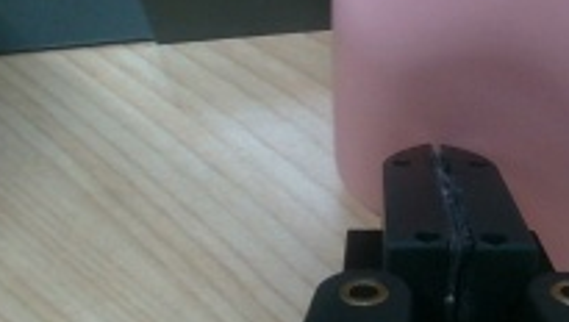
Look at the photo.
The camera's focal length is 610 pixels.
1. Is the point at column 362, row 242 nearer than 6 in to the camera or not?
yes
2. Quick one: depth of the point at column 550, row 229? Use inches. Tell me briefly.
Looks like 4.0 in.
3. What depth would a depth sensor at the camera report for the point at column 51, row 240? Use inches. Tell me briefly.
About 5.9 in.
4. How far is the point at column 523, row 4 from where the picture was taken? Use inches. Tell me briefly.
Depth: 3.3 in.
